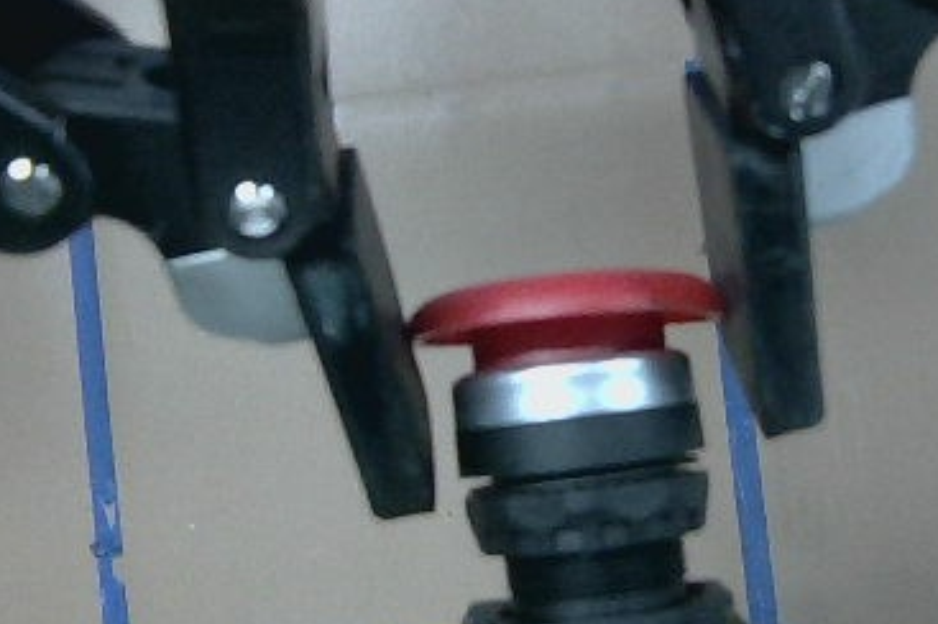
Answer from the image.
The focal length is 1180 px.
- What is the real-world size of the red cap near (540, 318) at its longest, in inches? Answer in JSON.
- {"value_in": 1.4}
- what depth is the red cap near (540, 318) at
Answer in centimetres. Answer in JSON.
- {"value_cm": 12.8}
